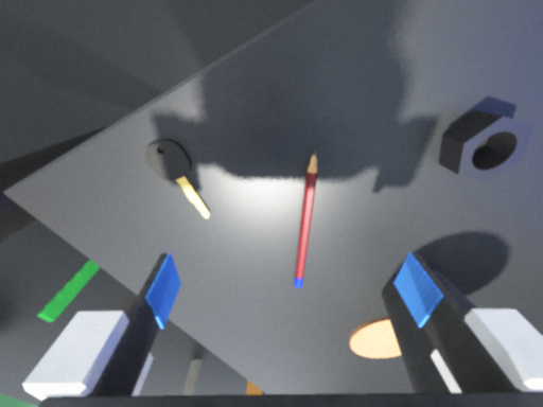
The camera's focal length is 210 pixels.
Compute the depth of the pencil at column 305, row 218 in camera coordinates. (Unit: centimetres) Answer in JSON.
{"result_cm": 15.0}

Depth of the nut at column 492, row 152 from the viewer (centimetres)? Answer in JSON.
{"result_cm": 12.4}

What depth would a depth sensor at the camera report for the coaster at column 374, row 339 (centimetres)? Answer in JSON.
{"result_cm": 24.3}

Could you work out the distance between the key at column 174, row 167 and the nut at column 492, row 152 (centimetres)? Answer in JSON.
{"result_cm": 18.8}

